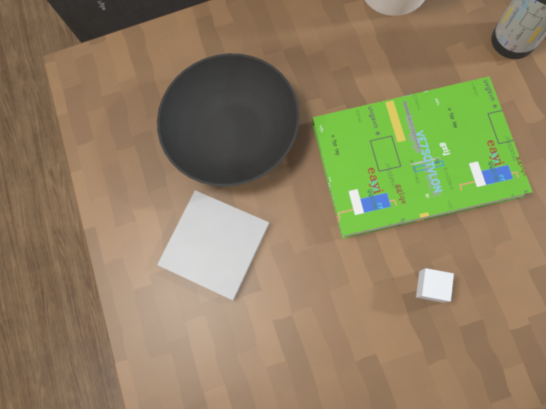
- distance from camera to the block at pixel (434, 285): 19.7 in
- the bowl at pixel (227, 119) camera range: 23.3 in
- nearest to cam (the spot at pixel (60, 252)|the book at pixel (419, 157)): the book at pixel (419, 157)
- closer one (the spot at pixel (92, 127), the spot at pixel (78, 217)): the spot at pixel (92, 127)
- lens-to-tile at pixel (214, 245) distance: 21.7 in
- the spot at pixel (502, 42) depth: 22.6 in
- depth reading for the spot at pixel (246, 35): 24.6 in
